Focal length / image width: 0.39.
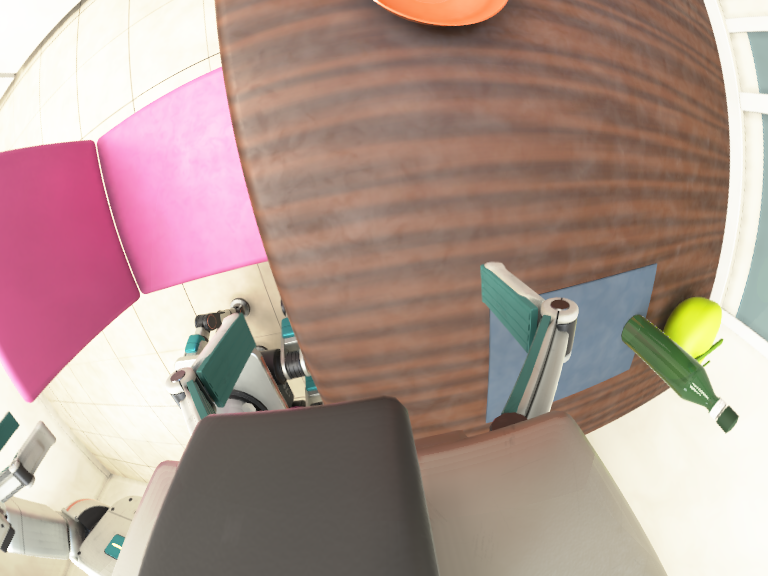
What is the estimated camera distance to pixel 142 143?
0.508 metres

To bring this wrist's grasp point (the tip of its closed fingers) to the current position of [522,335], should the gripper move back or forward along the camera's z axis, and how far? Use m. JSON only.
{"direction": "back", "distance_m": 0.047}

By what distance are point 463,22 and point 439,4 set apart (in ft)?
0.210

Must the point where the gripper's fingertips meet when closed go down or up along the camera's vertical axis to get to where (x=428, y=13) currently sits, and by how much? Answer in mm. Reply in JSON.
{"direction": "up", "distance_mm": 335}

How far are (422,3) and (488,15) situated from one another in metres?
0.083

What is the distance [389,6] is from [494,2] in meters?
0.126

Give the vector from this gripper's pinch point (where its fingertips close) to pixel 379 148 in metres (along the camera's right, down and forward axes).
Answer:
(0.008, -0.176, 0.153)

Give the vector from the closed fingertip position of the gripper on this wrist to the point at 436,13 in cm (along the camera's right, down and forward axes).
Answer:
(7.5, -33.7, 6.9)

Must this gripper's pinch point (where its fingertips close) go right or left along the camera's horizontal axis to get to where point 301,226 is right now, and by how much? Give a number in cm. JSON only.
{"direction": "left", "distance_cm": 9.0}

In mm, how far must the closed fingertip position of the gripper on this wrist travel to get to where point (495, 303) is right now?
76

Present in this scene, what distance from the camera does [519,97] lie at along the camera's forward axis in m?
0.301

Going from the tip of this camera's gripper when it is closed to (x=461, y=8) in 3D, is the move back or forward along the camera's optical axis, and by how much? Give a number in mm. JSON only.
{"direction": "forward", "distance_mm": 66}

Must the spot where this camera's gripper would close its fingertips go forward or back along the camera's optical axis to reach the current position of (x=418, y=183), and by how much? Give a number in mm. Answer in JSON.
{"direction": "forward", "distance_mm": 173}

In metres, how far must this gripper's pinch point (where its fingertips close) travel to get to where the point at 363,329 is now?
0.259

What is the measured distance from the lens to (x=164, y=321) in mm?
1241

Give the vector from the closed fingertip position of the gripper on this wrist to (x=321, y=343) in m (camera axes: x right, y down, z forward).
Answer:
(-0.080, 0.072, 0.259)

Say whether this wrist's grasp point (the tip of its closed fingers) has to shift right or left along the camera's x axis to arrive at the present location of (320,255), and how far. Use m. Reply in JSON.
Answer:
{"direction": "left", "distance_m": 0.069}

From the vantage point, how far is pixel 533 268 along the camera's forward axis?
15.91 inches

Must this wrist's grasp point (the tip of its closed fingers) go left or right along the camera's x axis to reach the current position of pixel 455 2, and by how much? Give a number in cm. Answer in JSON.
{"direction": "right", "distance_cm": 10.1}

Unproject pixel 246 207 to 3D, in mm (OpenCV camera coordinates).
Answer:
(-314, -184, 612)
